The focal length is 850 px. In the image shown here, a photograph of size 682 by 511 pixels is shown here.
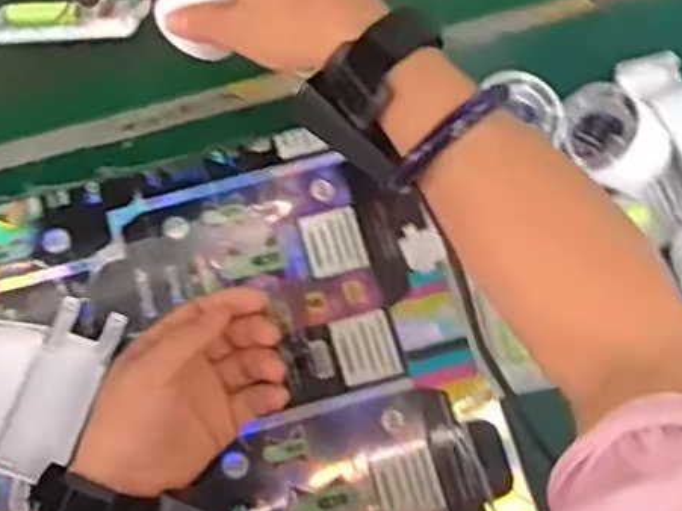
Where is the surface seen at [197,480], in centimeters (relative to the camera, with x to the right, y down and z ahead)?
(-8.2, 12.6, 47.7)

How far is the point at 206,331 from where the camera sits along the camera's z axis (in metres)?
0.460

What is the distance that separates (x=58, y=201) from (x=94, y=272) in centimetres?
5.0

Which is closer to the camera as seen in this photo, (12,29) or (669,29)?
(12,29)

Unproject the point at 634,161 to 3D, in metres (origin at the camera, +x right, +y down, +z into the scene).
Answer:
(0.175, -0.057, 0.528)

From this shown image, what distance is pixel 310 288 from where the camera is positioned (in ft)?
1.709

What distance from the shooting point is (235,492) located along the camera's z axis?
19.17 inches

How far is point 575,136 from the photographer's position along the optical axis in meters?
0.517

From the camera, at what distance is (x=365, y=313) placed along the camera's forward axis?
51.9 centimetres

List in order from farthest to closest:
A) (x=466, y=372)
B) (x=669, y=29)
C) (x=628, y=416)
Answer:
(x=669, y=29) → (x=466, y=372) → (x=628, y=416)

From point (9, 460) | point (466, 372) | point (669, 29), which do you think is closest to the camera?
point (9, 460)

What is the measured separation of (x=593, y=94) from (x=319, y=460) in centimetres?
26.9

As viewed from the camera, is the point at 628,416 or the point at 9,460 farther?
the point at 9,460

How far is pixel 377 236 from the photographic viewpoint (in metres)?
0.529

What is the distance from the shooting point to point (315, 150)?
53.7 centimetres

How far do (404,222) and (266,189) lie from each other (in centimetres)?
8.8

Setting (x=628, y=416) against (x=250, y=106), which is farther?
(x=250, y=106)

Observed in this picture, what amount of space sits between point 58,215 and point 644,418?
1.160 ft

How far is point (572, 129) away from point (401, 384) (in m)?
0.183

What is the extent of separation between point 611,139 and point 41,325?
349 millimetres

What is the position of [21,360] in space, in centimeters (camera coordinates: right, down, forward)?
(-18.6, 6.1, 48.3)

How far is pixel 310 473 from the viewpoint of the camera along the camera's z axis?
490 millimetres

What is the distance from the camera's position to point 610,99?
1.682 ft
